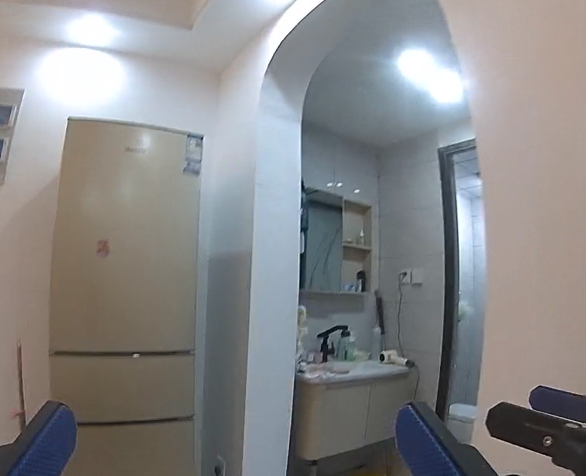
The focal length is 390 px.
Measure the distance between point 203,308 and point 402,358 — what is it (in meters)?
1.155

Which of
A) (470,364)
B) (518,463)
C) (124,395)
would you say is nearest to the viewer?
(518,463)

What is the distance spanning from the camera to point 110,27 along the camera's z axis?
5.079 ft

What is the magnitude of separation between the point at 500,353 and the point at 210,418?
1449mm

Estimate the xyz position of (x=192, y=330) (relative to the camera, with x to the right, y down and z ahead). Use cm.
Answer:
(-34.9, 32.0, 128.5)

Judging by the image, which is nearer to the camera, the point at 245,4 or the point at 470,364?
the point at 245,4

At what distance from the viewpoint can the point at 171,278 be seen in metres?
1.269

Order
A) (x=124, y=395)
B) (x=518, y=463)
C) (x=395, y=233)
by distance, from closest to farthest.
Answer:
(x=518, y=463) → (x=124, y=395) → (x=395, y=233)

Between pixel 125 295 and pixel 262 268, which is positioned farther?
pixel 262 268

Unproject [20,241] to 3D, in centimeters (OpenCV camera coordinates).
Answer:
(-116.6, -2.3, 136.6)

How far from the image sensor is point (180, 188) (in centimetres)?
133.1

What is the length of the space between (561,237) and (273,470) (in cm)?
147.6

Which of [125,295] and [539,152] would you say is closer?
[539,152]

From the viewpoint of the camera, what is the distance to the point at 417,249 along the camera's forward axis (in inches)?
92.16

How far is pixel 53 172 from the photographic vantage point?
1.495 meters

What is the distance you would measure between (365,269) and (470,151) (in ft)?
3.379

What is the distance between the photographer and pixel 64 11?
135.4 centimetres

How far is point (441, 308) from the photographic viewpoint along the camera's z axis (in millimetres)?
2123

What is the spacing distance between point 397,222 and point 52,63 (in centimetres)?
225.9

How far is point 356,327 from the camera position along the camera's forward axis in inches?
93.62

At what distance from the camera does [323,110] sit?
228.4 cm

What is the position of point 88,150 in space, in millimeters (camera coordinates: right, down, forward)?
(-677, -318, 1152)

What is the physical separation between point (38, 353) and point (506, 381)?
166.5cm
